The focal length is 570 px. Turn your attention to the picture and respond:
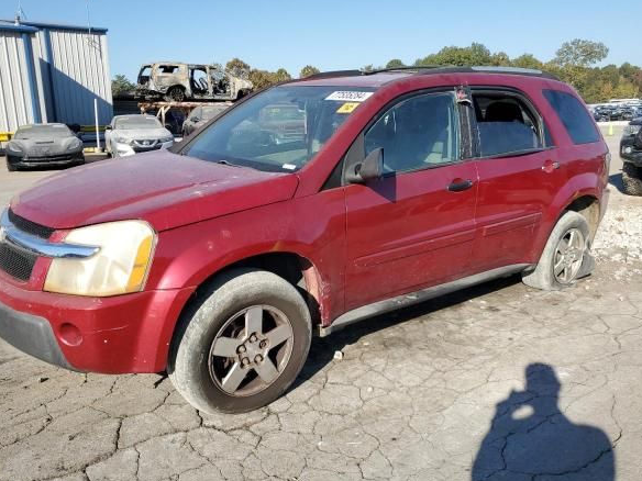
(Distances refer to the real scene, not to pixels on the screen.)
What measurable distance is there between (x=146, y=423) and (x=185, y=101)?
2625cm

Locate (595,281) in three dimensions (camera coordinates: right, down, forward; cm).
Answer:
(253, 38, 533)

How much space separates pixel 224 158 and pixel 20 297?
149cm

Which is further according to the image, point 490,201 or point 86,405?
point 490,201

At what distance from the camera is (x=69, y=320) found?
258 cm

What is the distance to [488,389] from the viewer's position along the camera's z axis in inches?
131

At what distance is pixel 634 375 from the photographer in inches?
139

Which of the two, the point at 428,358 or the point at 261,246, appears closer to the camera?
the point at 261,246

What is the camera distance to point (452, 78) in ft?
13.0

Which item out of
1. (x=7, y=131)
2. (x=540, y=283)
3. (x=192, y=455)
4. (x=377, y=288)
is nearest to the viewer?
(x=192, y=455)

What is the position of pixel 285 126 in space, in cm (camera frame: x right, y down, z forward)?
(-24, -75, 379)

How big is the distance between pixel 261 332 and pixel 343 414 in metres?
0.62

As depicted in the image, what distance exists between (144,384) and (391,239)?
1.69 m

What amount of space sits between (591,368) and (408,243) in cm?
139

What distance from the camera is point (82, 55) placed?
83.5ft

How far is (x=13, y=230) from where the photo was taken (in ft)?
9.76

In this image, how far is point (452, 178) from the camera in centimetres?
377

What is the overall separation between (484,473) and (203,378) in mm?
1388

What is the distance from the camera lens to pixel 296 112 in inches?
151

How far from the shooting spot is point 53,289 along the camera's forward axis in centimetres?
265

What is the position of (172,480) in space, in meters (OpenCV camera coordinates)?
(-0.65, 1.05, 2.50)

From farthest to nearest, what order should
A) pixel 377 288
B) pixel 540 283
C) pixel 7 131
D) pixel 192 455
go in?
pixel 7 131, pixel 540 283, pixel 377 288, pixel 192 455

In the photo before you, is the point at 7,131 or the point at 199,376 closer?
the point at 199,376
